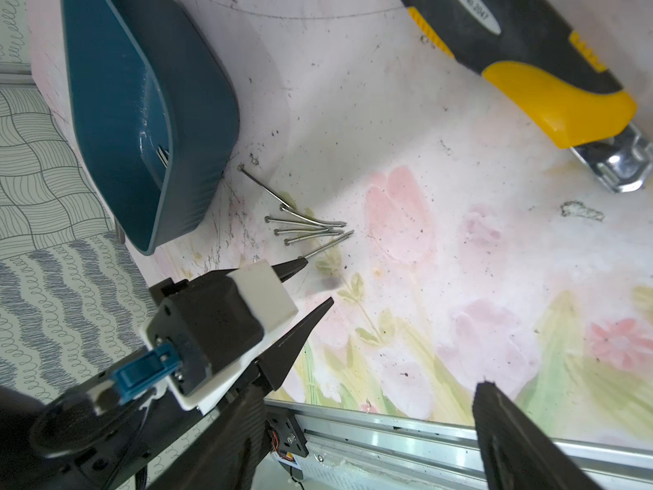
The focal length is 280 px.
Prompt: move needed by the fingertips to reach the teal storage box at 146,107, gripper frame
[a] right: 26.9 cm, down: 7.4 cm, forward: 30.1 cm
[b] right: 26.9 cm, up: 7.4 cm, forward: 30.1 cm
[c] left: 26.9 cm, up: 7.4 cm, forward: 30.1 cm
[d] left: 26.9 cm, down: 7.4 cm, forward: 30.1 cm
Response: [c] left: 26.9 cm, up: 7.4 cm, forward: 30.1 cm

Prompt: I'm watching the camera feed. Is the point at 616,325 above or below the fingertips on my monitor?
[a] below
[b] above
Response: [b] above

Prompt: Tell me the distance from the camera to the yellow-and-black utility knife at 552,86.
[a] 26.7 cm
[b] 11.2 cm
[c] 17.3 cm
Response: [b] 11.2 cm

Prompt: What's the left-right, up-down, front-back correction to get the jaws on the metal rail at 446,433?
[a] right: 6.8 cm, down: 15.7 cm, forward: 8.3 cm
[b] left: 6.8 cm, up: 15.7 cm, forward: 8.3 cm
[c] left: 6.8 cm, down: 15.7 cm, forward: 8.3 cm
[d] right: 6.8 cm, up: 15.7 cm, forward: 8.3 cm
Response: [a] right: 6.8 cm, down: 15.7 cm, forward: 8.3 cm

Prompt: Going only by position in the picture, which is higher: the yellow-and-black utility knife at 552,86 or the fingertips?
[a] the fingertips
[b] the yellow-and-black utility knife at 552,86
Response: [b] the yellow-and-black utility knife at 552,86

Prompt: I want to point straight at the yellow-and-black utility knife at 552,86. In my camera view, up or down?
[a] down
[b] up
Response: [b] up

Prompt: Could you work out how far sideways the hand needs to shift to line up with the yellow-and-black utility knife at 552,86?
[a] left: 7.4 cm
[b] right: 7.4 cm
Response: [b] right: 7.4 cm

